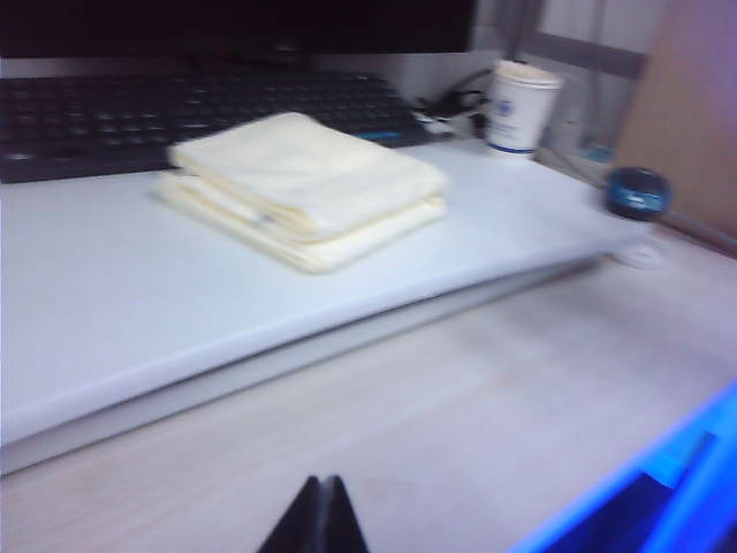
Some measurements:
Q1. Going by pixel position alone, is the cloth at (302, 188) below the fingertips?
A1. No.

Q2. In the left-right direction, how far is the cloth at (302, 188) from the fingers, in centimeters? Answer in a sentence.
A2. Lining my fingers up with the cloth at (302, 188) takes a sideways move of 5.0 centimeters left.

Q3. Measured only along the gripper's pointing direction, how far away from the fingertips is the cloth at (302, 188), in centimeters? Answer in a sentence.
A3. The axial distance from the jaws to the cloth at (302, 188) is 30.4 centimeters.

